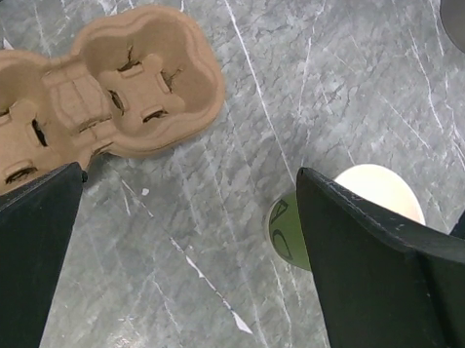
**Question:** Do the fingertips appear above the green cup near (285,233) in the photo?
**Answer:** yes

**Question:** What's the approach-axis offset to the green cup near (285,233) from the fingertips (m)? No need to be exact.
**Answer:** 0.05

